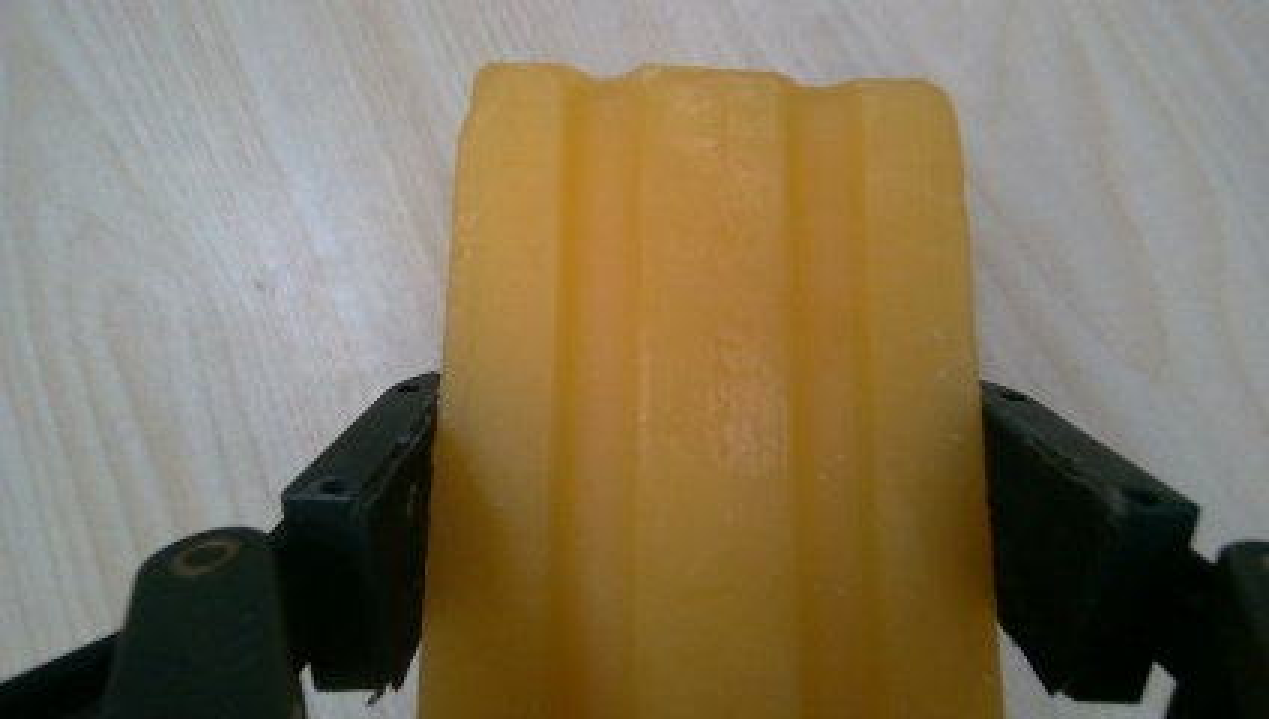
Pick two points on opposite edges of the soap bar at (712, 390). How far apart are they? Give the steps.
Real size ≈ 6.5 cm
Endpoints: (444, 390), (977, 390)
Size in the image = 977 - 444 = 533 px
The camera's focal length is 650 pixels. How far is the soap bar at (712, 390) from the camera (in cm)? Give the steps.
Distance = focal length × real size / size in the image = 650 × 6.5 / 533 = 7.9 cm
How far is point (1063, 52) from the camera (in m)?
0.131
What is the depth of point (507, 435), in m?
0.078
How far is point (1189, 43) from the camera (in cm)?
13.2
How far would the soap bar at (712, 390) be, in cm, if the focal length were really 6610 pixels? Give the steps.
Distance = focal length × real size / size in the image = 6610 × 6.5 / 533 = 80.6 cm
